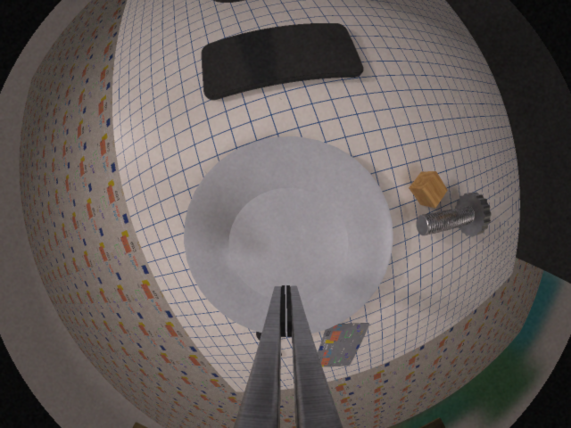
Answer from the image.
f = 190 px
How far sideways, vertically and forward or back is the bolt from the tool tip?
16.7 centimetres right, 4.8 centimetres up, 1.8 centimetres forward

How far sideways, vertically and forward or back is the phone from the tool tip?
0.6 centimetres left, 19.0 centimetres up, 4.8 centimetres forward

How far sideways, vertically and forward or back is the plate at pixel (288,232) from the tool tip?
0.3 centimetres right, 2.9 centimetres up, 4.9 centimetres forward

